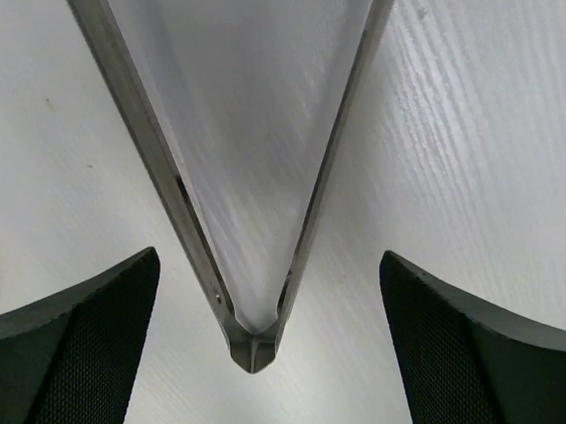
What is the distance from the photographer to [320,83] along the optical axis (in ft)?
0.48

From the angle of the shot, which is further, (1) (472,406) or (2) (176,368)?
(2) (176,368)

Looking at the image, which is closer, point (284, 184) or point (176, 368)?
point (284, 184)

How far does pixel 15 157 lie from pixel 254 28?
118 millimetres

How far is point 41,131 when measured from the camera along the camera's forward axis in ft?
0.53

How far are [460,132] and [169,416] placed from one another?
0.23 metres

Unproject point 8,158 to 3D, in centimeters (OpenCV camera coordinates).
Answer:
(-12.0, -2.3, 16.8)

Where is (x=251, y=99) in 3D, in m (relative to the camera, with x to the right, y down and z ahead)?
(-0.012, -0.043, 0.149)

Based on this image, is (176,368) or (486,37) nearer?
(486,37)

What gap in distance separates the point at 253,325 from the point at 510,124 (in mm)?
148

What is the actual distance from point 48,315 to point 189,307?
0.12m

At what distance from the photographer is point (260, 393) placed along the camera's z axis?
0.756 ft

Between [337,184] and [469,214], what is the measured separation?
0.06m

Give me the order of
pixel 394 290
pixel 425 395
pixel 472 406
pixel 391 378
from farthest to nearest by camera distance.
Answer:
pixel 391 378 → pixel 394 290 → pixel 425 395 → pixel 472 406

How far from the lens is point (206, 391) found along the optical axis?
233 mm

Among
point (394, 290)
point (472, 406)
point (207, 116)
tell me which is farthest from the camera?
point (207, 116)

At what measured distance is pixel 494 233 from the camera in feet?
0.56

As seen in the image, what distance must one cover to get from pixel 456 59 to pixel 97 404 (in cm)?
15.4

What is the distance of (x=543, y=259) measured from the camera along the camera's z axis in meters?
0.17

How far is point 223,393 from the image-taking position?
9.17 inches

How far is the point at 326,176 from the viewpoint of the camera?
0.532ft

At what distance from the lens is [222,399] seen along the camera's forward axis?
9.27 inches

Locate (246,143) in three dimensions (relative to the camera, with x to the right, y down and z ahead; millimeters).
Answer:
(-15, -27, 158)
